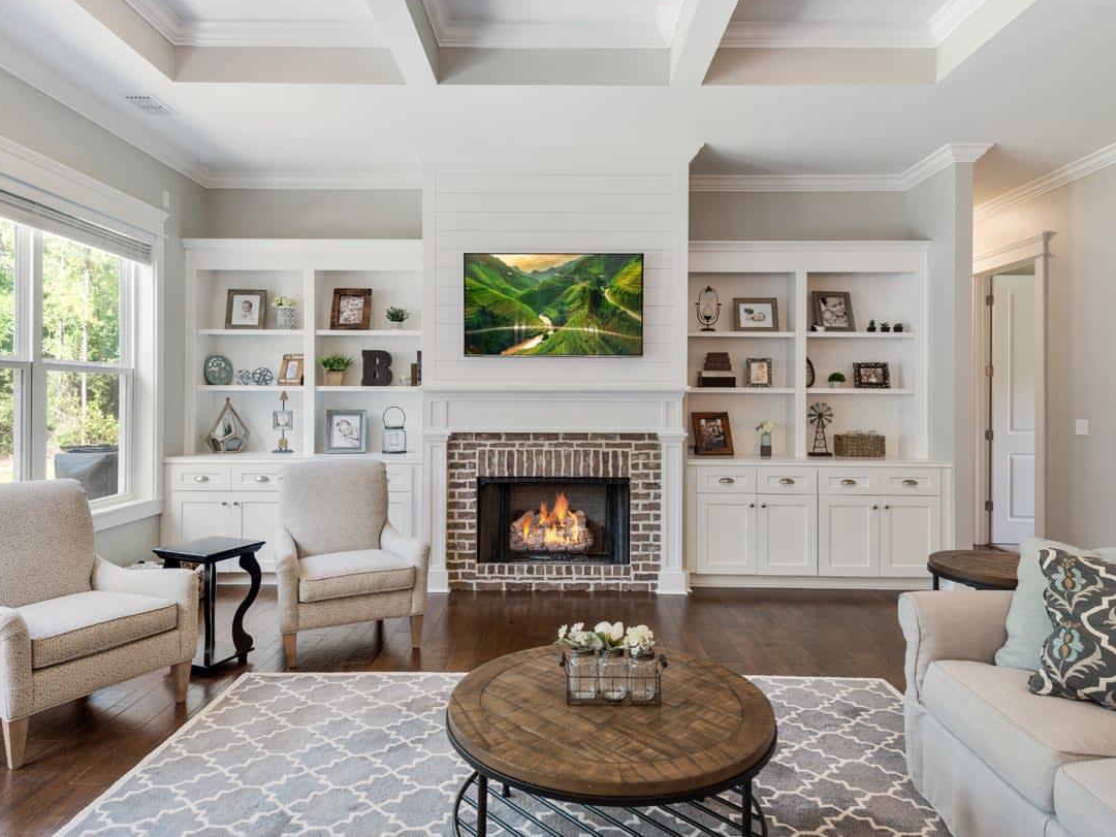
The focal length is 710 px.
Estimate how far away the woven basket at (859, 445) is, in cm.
504.3
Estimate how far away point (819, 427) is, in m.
5.195
